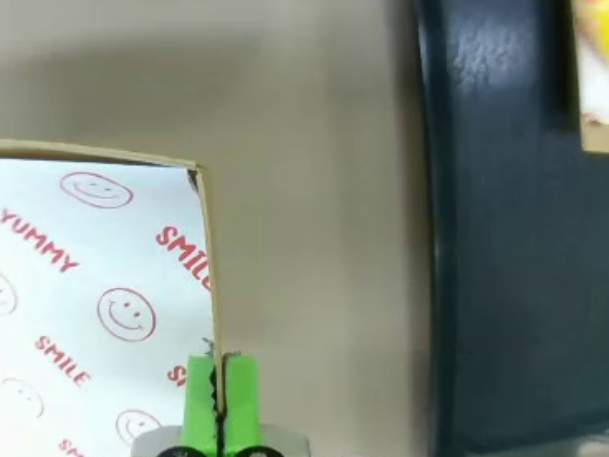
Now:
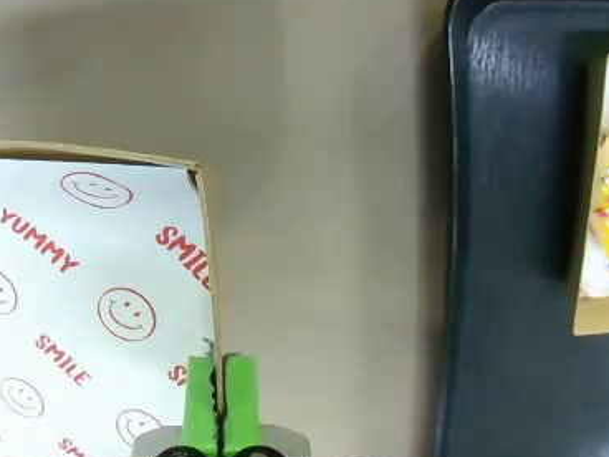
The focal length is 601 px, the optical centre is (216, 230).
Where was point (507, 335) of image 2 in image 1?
[509, 179]
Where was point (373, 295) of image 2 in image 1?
[343, 122]
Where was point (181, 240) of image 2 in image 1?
moved
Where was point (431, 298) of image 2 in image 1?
[412, 128]
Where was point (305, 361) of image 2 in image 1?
[270, 211]
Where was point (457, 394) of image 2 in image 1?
[457, 259]
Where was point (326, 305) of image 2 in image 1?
[290, 135]
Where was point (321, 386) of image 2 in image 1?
[293, 246]
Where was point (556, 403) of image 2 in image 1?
[582, 282]
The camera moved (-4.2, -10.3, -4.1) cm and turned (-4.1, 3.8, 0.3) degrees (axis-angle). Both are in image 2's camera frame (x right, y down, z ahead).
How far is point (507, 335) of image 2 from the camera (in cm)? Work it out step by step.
Match in image 1: (509, 179)
Lens distortion: too large to triangulate
Depth ≈ 30.9 cm
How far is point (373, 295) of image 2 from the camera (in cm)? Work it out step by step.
Match in image 1: (343, 122)
Lens distortion: small
With the camera's turn undone = (343, 122) rotated by (4.1, -3.8, -0.3) degrees = (303, 78)
Shift in y = 78 - 295 = -217 px
Pixels from centre = 78 - 230 = -152 px
Depth = (focal length * move down - pixels from centre * move ahead) / shift = (601 * (-10.3) - (-152) * (-4.1)) / (-217) = (-6190.3 - 623.2) / (-217) = -6813.5 / (-217) = 31.4 cm
